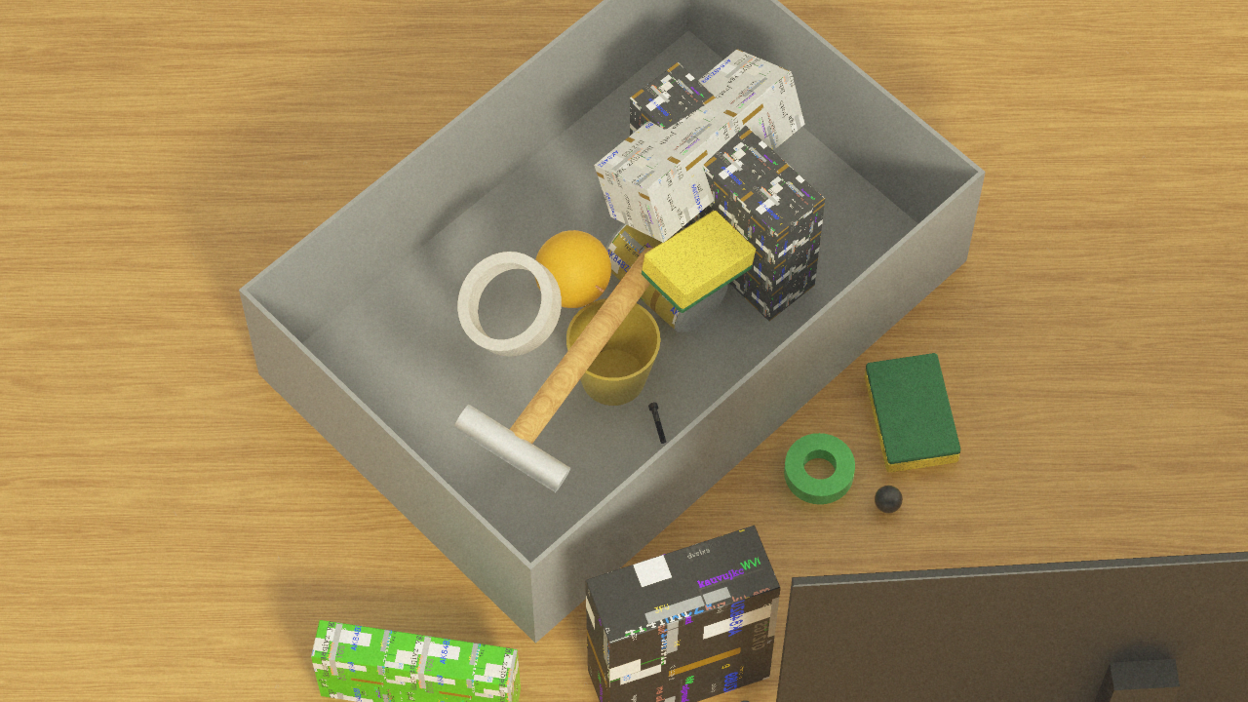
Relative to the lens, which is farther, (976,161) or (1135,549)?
(976,161)

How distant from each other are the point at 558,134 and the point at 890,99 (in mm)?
372

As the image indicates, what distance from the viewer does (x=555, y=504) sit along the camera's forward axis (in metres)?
2.769

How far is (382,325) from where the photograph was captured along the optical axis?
2.863 metres

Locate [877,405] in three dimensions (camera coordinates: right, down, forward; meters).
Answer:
(0.247, 0.053, 2.796)

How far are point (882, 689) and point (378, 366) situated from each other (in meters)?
0.681

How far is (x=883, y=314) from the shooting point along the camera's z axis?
2.818m

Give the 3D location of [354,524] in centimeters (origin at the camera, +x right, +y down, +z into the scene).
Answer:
(-26.0, 16.7, 276.3)

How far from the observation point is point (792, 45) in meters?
2.877

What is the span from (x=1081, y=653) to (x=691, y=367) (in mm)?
607

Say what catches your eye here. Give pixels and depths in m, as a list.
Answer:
- bolt [657, 421]: 2.805 m
- hammer [554, 390]: 2.655 m

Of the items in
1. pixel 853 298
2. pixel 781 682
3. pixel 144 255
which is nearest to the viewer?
pixel 781 682

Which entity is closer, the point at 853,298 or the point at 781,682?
the point at 781,682

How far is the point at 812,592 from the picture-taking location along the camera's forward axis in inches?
87.76

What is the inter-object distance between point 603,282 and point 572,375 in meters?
0.134

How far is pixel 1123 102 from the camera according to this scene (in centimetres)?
299.4

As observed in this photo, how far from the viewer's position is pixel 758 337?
112.48 inches

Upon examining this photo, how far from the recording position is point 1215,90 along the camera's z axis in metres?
3.001
